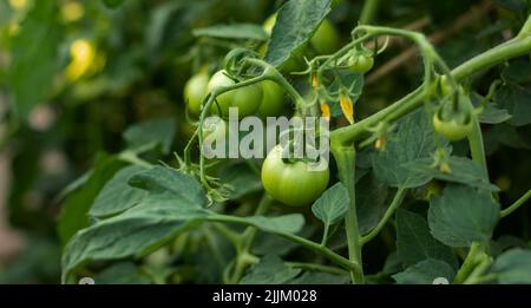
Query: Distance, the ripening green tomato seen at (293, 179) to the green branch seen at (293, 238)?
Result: The ripening green tomato seen at (293, 179) and the green branch seen at (293, 238) are 5.2 cm apart.
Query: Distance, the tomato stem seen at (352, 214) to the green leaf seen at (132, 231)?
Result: The tomato stem seen at (352, 214) and the green leaf seen at (132, 231) are 18.6 cm apart.
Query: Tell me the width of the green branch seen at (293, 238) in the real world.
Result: Edge to edge, the green branch seen at (293, 238) spans 0.5 cm.
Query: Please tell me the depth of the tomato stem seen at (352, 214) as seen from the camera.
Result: The tomato stem seen at (352, 214) appears at a camera distance of 100.2 cm.
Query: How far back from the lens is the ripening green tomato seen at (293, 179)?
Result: The distance between the lens and the ripening green tomato seen at (293, 179) is 98.8 cm.
